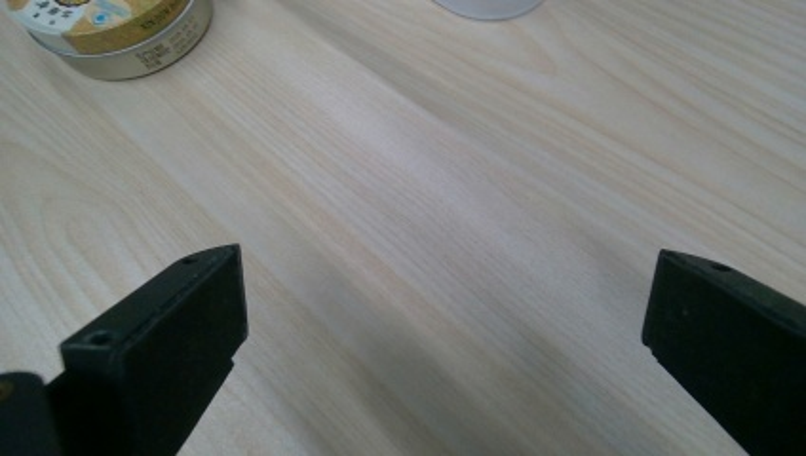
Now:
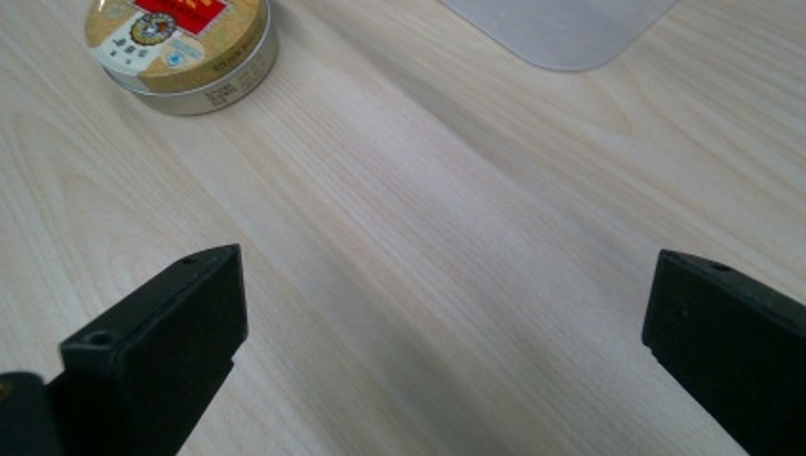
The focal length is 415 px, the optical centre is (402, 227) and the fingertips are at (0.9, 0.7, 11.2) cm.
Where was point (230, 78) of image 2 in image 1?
[161, 38]
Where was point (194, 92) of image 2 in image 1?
[124, 52]
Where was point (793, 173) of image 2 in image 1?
[706, 102]
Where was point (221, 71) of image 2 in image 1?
[150, 30]
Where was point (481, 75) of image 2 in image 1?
[412, 27]
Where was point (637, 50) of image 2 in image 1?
out of view
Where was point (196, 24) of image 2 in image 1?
out of view
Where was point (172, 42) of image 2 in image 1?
[97, 2]
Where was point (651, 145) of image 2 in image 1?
[574, 83]
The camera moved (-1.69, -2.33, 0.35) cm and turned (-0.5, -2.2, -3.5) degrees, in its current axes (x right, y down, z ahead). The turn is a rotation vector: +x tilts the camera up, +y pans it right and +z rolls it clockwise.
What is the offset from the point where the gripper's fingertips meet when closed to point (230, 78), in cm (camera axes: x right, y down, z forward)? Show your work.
In image 1: (161, 38)
Lens distortion: small
Without the rotation = (161, 38) rotated by (0.5, 2.2, 3.5) degrees = (193, 24)
Disparity in y = 24 - 78 = -54 px
Pixels from centre = 24 - 227 = -203 px
Depth = (focal length * move down - pixels from centre * move ahead) / disparity = (415 * (-2.33) - (-203) * 0.35) / (-54) = (-966.95 - (-71.05)) / (-54) = -895.9 / (-54) = 16.6 cm
Right of the camera = (x - centre x) * depth / focal length = (230 - 402) * 16.6 / 415 = -6.9 cm
Down from the camera = (y - centre y) * depth / focal length = (78 - 227) * 16.6 / 415 = -6.0 cm
From the fingertips = (right, down, depth) - fingertips = (-6.9, -6.0, 16.6) - (0.9, 0.7, 11.2) = (-7.8, -6.7, 5.4) cm
Between the fingers? no
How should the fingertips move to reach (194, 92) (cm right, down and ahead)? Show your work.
In image 1: (124, 52)
Lens distortion: small
Without the rotation = (124, 52) rotated by (0.5, 2.2, 3.5) degrees = (156, 36)
Disparity in y = 36 - 92 = -56 px
Pixels from centre = 36 - 227 = -191 px
Depth = (focal length * move down - pixels from centre * move ahead) / disparity = (415 * (-2.33) - (-191) * 0.35) / (-56) = (-966.95 - (-66.85)) / (-56) = -900.1 / (-56) = 16.1 cm
Right of the camera = (x - centre x) * depth / focal length = (194 - 402) * 16.1 / 415 = -8.1 cm
Down from the camera = (y - centre y) * depth / focal length = (92 - 227) * 16.1 / 415 = -5.2 cm
From the fingertips = (right, down, depth) - fingertips = (-8.1, -5.2, 16.1) - (0.9, 0.7, 11.2) = (-9.0, -5.9, 4.9) cm
Between the fingers? no
